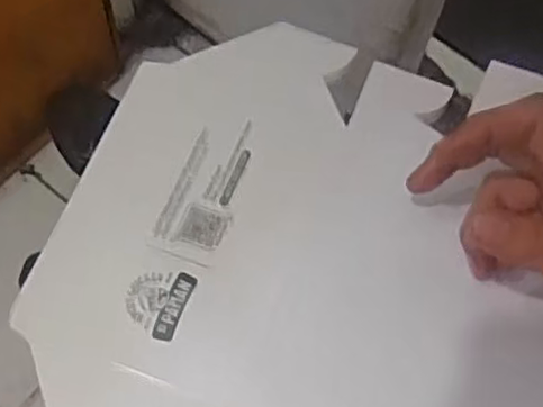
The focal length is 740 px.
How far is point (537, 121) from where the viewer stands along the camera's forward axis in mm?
346

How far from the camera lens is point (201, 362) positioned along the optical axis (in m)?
0.357

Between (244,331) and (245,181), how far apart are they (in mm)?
84

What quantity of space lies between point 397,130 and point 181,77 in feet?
0.409

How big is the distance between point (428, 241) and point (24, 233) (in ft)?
2.547

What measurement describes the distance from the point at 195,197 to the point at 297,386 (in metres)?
0.115

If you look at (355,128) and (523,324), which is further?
(355,128)

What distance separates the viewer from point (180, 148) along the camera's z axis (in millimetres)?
419

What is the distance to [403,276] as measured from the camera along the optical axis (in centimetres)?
38.9

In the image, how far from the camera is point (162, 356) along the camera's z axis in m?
0.358

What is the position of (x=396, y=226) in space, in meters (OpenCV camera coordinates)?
(0.065, 0.014, 0.403)

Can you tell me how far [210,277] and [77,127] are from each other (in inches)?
23.28

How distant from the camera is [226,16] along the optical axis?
42.57 inches

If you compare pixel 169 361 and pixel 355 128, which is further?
pixel 355 128

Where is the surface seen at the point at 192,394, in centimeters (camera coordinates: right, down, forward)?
(-3.9, 9.3, 34.8)

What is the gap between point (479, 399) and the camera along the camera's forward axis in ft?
1.163

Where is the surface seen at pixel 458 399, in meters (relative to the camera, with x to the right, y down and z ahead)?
(0.089, 0.095, 0.354)

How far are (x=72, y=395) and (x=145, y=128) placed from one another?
154 mm

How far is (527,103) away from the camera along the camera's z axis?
349 millimetres

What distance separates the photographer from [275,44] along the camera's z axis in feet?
1.475
